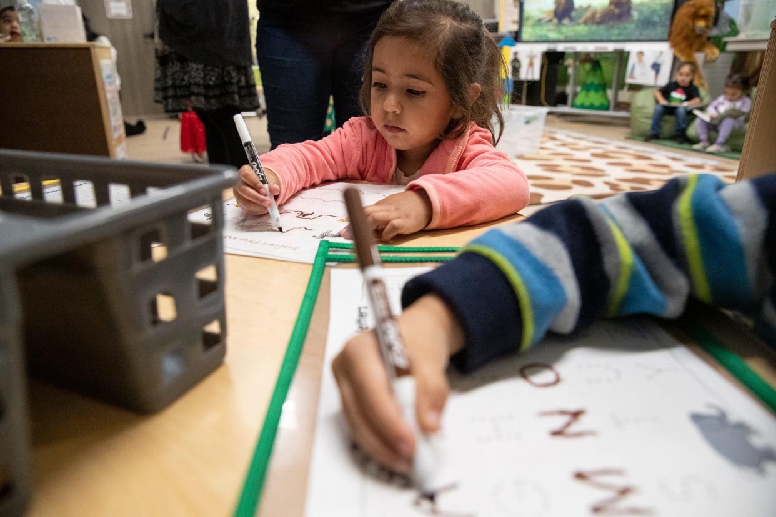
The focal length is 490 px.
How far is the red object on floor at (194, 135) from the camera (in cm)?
233.6
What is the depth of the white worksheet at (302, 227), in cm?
57.5
